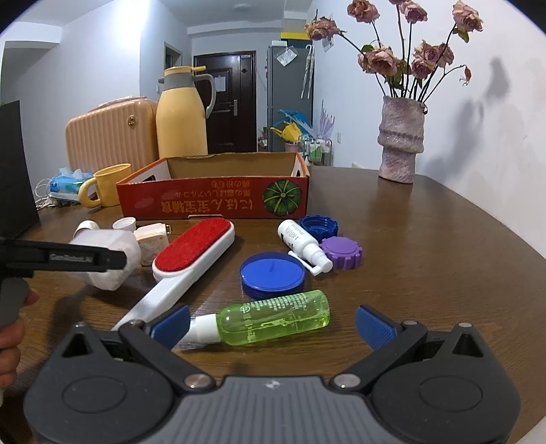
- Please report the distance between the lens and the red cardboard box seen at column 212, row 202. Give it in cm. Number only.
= 38.1
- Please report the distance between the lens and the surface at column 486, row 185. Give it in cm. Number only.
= 48.0
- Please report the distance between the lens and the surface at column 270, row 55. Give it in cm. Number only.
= 240.3
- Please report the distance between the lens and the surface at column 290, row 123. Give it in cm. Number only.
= 256.9
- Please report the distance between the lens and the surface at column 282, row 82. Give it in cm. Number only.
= 258.3
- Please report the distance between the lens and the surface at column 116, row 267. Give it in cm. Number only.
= 19.8
